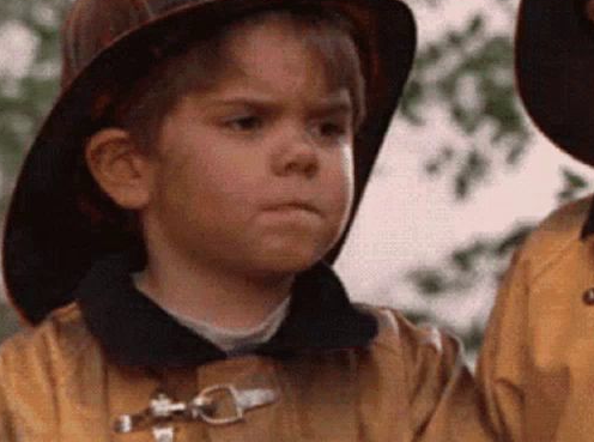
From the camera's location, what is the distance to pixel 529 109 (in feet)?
17.5

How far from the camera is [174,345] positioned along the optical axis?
197 inches

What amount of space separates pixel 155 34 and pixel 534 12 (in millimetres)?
713

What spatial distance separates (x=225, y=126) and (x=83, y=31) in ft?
1.10

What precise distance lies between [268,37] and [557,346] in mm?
707

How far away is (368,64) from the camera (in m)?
5.20

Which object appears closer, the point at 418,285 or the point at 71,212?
the point at 71,212

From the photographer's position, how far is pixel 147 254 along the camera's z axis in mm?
5228

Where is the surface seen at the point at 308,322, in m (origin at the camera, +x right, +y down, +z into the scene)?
(0.02, 0.17, 5.06)

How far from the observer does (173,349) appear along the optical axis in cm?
500

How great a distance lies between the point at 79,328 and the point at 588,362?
88 cm

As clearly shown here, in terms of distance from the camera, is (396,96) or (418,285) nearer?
(396,96)

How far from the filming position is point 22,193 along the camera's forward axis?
206 inches

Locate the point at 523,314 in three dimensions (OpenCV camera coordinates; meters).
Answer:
(0.39, 0.16, 5.09)

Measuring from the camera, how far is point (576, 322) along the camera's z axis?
197 inches

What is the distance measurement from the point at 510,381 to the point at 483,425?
0.09 meters

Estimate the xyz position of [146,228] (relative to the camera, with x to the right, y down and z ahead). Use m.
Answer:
(-0.26, 0.01, 5.20)

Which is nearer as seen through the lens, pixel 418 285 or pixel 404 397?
pixel 404 397

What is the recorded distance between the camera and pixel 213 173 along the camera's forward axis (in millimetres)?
4971

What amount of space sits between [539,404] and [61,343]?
82 centimetres

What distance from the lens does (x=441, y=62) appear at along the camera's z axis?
28.1 feet
